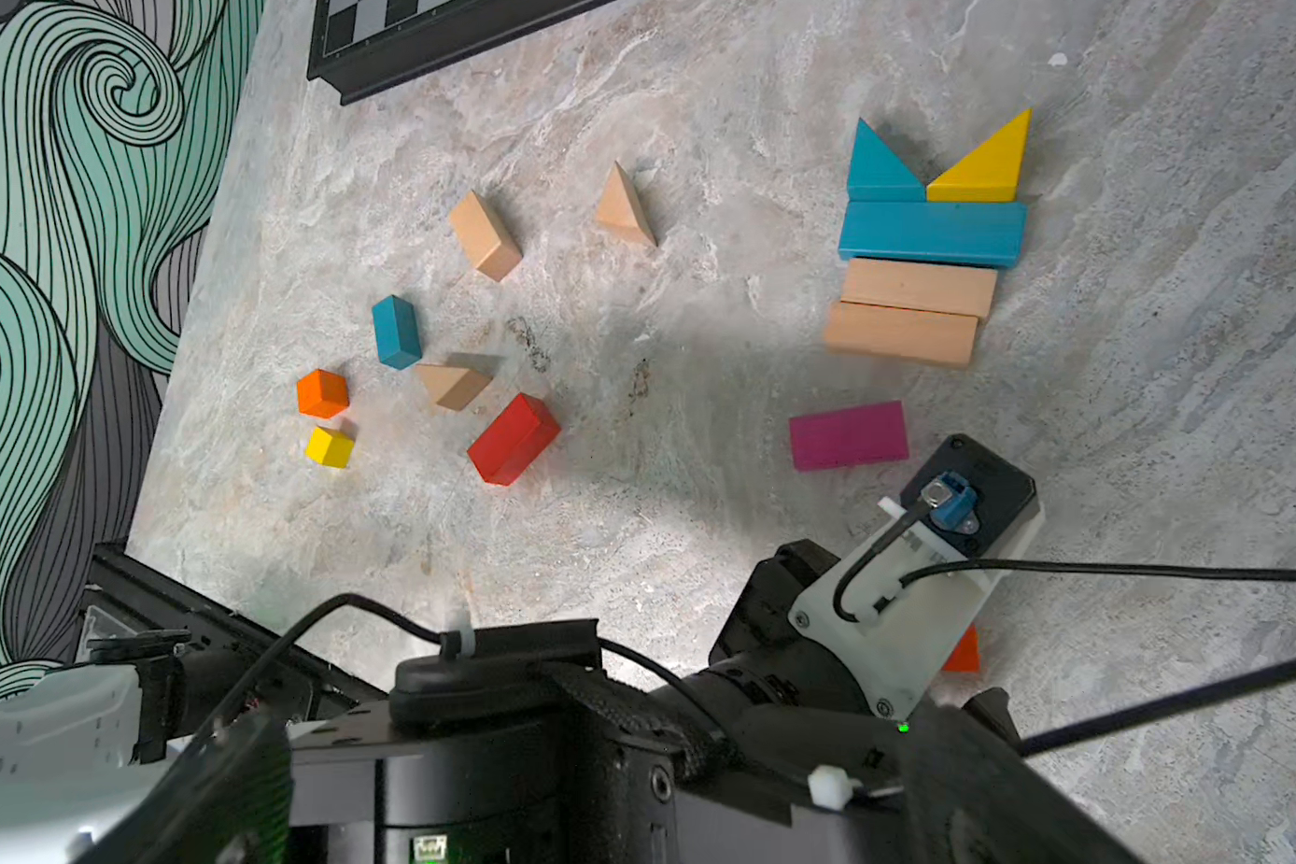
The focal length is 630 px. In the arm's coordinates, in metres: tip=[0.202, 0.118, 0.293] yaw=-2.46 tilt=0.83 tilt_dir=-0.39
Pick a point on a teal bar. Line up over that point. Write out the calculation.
Teal bar: at (934, 233)
Going straight down, the gripper lands at: (705, 728)
Offset right in the image ≈ 0.070 m
Offset up in the image ≈ 0.211 m
Image right, in the arm's axes = (cos(yaw), sin(yaw)) = (cos(-2.46), sin(-2.46)) = (-0.777, -0.630)
Image up, in the arm's axes = (-sin(yaw), cos(yaw)) = (0.630, -0.777)
Move = offset right · image right + offset up · image up = 0.070 · (-0.777, -0.630) + 0.211 · (0.630, -0.777) = (0.079, -0.208) m
Goal = tip + move = (0.202, 0.118) + (0.079, -0.208) = (0.281, -0.090) m
Distance to move = √(0.079² + (-0.208)²) = 0.222 m
Already lined up (within 0.02 m)? 0.222 ≥ 0.02, so no
